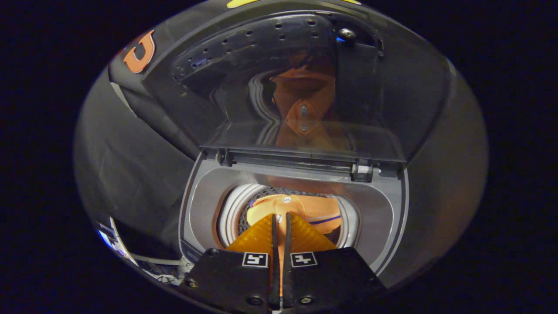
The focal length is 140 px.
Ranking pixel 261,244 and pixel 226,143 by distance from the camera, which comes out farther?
Pixel 226,143.
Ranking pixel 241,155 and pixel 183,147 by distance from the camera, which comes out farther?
Pixel 183,147.
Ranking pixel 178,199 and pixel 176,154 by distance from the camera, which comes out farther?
Pixel 178,199.
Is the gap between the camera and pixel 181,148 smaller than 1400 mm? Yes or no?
Yes.
